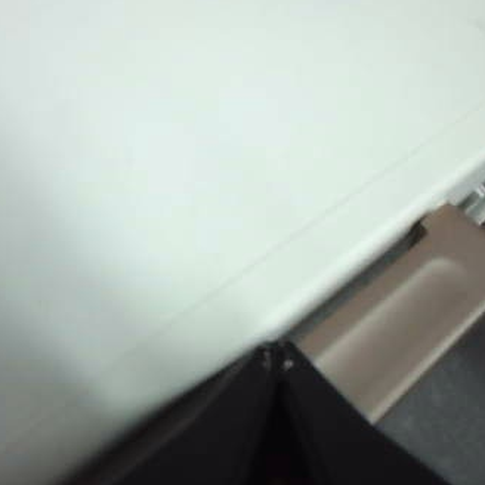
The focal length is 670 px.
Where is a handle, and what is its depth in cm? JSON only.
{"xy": [414, 311], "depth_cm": 15.6}
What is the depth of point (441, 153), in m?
0.171
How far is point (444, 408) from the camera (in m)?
0.360
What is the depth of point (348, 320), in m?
0.152
